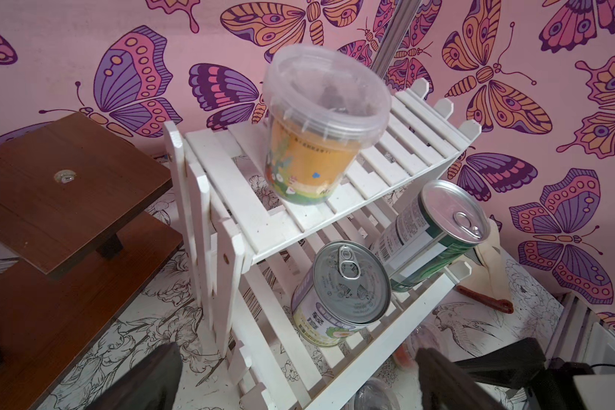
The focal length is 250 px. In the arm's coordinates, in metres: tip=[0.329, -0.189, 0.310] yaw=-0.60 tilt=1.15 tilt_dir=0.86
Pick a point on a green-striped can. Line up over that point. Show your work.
Green-striped can: pixel (440, 226)
Going straight down, the gripper lands at: (259, 395)
Gap right in the picture ≈ 0.147 m
Gap up in the picture ≈ 0.119 m
Picture right, in the arm's axes = (cos(yaw), sin(yaw)) = (cos(-0.60), sin(-0.60)) = (0.825, -0.565)
Picture up, in the arm's axes = (-sin(yaw), cos(yaw)) = (0.565, 0.825)
Move = gap right · picture right + gap up · picture up = 0.147 · (0.825, -0.565) + 0.119 · (0.565, 0.825) = (0.189, 0.015) m
Target = tip + move = (0.329, -0.189) + (0.189, 0.015) = (0.518, -0.174) m
Distance to move = √(0.189² + 0.015²) = 0.190 m
Lined up before moving (within 0.02 m)? 0.190 ≥ 0.02, so no
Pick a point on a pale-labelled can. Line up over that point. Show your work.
Pale-labelled can: pixel (341, 296)
Going straight down, the gripper lands at: (259, 395)
Gap right in the picture ≈ 0.057 m
Gap up in the picture ≈ 0.063 m
Picture right, in the arm's axes = (cos(yaw), sin(yaw)) = (cos(-0.60), sin(-0.60)) = (0.825, -0.565)
Picture up, in the arm's axes = (-sin(yaw), cos(yaw)) = (0.565, 0.825)
Move = gap right · picture right + gap up · picture up = 0.057 · (0.825, -0.565) + 0.063 · (0.565, 0.825) = (0.083, 0.020) m
Target = tip + move = (0.329, -0.189) + (0.083, 0.020) = (0.412, -0.169) m
Distance to move = √(0.083² + 0.020²) = 0.085 m
Lined up before moving (within 0.02 m)? 0.085 ≥ 0.02, so no
